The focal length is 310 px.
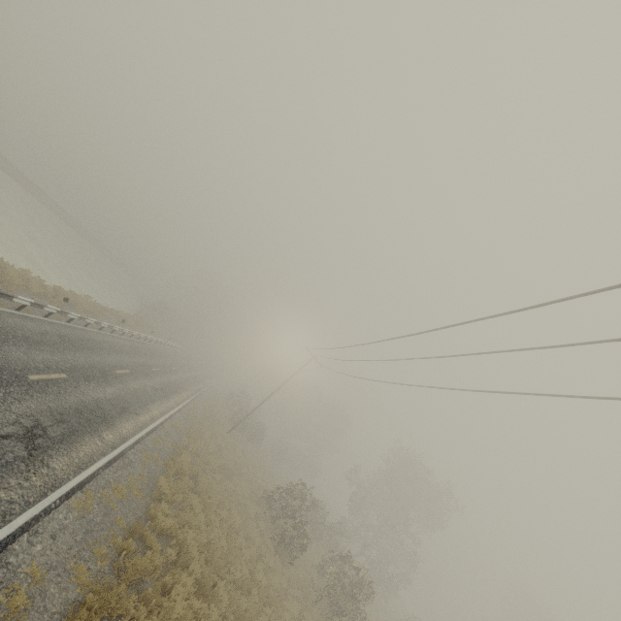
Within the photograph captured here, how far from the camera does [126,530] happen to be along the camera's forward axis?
9.03m

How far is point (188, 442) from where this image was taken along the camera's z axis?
62.6 feet

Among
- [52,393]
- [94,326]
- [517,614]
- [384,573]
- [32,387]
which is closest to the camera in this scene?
[32,387]

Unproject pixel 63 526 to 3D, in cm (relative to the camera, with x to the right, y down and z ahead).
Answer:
(-591, 517, 743)

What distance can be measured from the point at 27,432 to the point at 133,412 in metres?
7.24

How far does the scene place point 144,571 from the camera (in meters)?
8.12

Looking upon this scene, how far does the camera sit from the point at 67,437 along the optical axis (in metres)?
9.63

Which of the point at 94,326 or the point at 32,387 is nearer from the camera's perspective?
the point at 32,387

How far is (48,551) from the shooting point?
666cm

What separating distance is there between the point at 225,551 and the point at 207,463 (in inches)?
292

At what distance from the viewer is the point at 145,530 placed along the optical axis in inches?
375

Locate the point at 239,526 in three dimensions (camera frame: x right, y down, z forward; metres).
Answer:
(-3.58, 10.83, 15.57)

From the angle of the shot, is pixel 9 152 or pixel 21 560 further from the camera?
pixel 9 152

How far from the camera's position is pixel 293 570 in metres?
18.0

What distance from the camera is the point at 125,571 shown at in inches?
296

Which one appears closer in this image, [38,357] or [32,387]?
[32,387]

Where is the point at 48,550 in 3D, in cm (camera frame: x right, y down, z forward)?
(-565, 517, 668)

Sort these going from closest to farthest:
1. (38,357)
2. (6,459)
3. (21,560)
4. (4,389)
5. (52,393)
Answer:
(21,560)
(6,459)
(4,389)
(52,393)
(38,357)

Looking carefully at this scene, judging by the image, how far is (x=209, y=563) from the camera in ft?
37.3
